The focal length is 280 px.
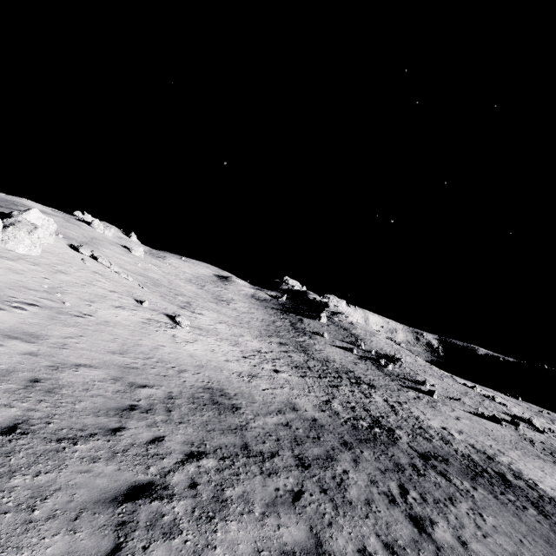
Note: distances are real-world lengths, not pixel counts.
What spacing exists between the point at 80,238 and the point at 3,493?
172ft

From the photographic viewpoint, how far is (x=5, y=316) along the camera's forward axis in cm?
1149

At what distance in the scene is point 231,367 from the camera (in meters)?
20.4

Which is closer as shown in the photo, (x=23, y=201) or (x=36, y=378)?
(x=36, y=378)

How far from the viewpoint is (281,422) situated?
44.4 ft

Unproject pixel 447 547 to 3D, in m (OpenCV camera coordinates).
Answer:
(4.59, 7.28, 7.51)

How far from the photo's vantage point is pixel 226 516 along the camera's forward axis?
5828mm

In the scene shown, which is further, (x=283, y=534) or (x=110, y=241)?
(x=110, y=241)

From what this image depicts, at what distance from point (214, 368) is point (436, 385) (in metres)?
44.9

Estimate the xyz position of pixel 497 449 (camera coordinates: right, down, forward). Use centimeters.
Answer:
(1814, 1419, 2298)

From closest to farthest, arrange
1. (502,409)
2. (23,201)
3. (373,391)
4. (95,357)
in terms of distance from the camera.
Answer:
(95,357) < (373,391) < (502,409) < (23,201)

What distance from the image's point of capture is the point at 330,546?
600cm

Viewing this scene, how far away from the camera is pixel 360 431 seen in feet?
53.8

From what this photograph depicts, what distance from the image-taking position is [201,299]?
54.3 meters

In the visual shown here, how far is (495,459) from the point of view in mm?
20031

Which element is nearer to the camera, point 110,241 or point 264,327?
point 264,327

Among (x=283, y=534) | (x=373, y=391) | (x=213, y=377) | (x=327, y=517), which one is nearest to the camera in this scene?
(x=283, y=534)

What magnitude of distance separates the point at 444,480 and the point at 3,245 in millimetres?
28605

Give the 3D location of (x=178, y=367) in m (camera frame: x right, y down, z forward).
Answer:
(-5.55, 5.02, 15.52)

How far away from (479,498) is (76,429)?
51.7 ft

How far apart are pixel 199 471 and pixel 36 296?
14.4 meters

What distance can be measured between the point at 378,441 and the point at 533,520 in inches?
256

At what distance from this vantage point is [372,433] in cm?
1683
